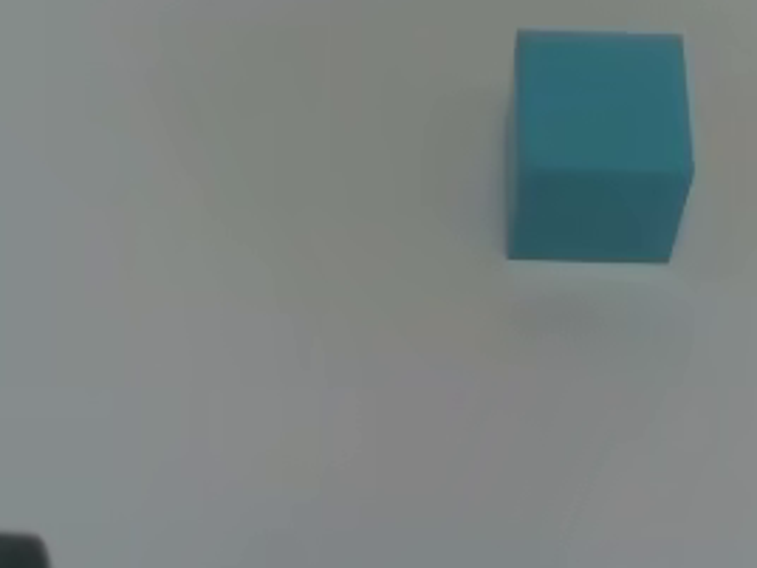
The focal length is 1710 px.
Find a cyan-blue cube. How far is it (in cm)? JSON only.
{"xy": [600, 131], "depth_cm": 38.1}
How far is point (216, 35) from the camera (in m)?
0.441
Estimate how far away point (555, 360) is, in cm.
38.6
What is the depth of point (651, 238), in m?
0.396
